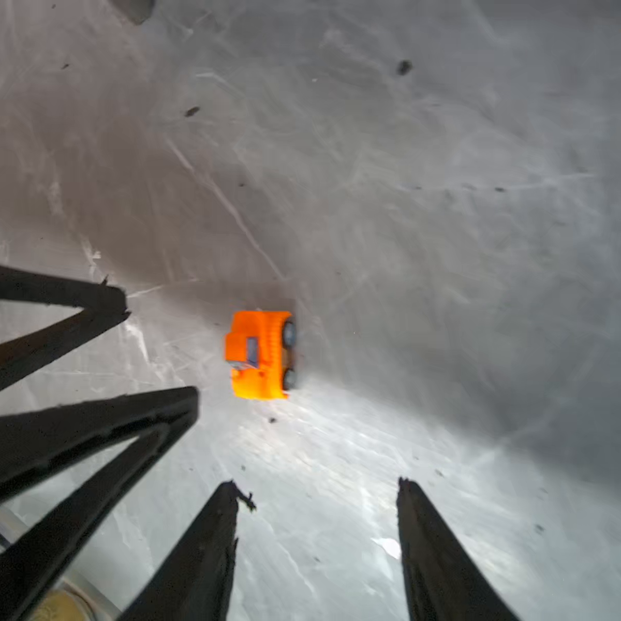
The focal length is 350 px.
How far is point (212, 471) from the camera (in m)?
0.20
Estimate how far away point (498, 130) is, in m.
0.16
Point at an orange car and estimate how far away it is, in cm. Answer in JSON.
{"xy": [261, 337], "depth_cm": 16.9}
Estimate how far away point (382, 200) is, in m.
0.17
